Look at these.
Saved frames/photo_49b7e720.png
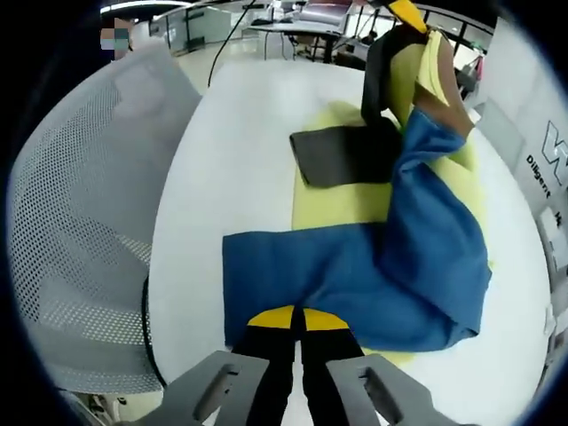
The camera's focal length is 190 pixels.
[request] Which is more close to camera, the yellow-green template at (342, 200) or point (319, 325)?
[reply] Point (319, 325)
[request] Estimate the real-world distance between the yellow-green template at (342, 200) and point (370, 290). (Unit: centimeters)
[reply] 8.3 centimeters
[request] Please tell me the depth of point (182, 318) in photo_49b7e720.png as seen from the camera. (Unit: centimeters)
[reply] 10.4 centimeters
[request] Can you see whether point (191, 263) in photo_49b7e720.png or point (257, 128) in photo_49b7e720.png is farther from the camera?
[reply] Point (257, 128) in photo_49b7e720.png
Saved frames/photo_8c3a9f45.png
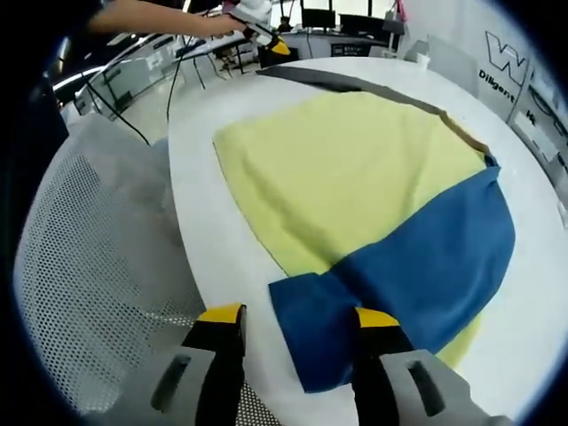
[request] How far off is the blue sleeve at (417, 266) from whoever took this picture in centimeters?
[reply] 11.8 centimeters
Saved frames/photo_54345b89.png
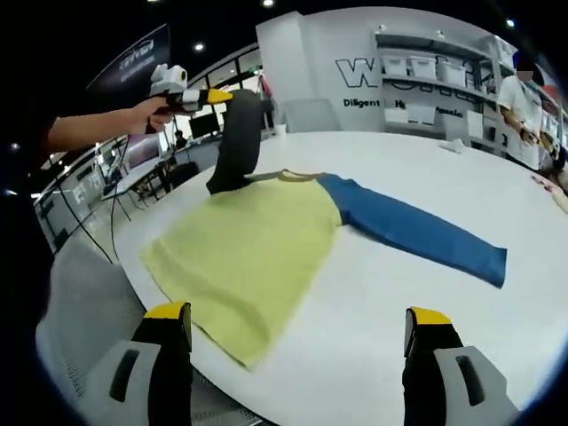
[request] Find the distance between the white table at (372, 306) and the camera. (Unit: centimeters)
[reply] 17.4 centimeters
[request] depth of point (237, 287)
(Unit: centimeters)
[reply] 22.2 centimeters
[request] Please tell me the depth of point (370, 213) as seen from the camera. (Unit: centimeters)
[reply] 30.2 centimeters
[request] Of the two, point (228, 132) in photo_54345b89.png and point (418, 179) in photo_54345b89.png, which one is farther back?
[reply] Point (418, 179) in photo_54345b89.png
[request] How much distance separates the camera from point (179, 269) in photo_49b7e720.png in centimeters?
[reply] 12.1 centimeters
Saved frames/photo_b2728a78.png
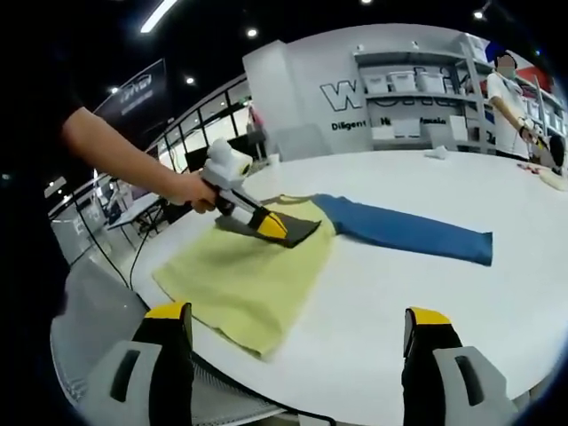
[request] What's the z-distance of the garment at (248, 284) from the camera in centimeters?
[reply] 26.8 centimeters
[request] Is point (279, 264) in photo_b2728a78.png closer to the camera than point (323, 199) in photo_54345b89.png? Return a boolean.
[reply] True
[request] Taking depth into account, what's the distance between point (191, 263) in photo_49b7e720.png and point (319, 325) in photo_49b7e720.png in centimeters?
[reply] 10.2 centimeters
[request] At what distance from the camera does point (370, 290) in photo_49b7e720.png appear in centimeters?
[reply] 12.1 centimeters
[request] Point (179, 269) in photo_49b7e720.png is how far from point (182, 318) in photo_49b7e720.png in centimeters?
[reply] 3.8 centimeters
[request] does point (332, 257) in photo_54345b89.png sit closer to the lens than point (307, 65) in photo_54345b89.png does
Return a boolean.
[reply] True
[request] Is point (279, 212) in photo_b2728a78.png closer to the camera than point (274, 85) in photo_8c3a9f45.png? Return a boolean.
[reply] False
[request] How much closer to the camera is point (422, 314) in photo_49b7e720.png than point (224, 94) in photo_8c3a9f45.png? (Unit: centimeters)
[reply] 21.8 centimeters
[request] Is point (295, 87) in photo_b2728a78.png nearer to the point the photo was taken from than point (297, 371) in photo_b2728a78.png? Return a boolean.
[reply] False
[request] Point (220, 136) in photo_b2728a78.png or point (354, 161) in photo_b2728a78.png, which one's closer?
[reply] Point (354, 161) in photo_b2728a78.png
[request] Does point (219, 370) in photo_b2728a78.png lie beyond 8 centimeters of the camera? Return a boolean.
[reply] True
